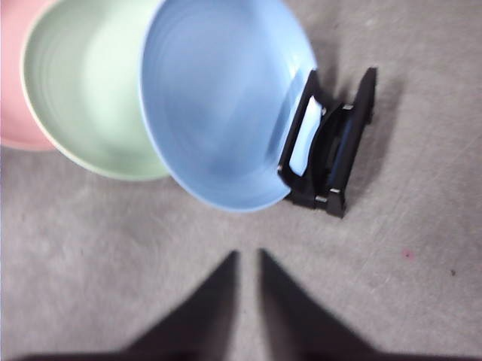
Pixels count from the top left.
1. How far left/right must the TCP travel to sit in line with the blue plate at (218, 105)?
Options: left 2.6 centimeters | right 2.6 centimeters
left 2.6 centimeters
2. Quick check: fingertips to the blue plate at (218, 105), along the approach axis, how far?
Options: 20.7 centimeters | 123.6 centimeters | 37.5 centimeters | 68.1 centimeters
20.7 centimeters
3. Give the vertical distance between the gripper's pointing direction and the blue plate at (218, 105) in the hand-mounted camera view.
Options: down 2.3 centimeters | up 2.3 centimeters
up 2.3 centimeters
